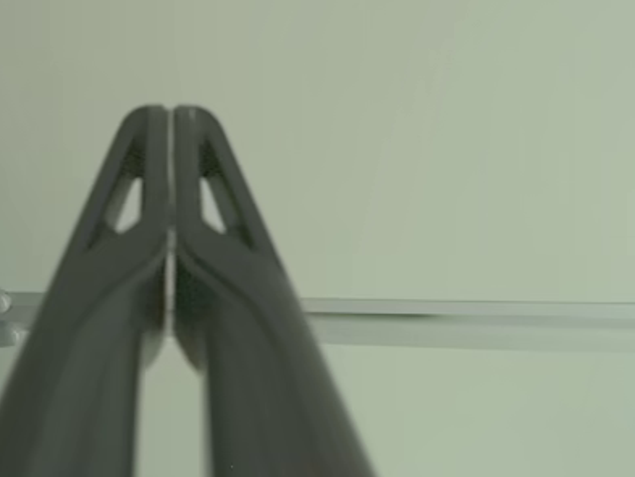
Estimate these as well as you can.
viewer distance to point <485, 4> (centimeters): 61.1
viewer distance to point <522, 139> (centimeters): 71.5
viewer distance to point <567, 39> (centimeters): 63.8
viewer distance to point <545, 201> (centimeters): 77.0
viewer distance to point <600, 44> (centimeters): 64.2
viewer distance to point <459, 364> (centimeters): 93.3
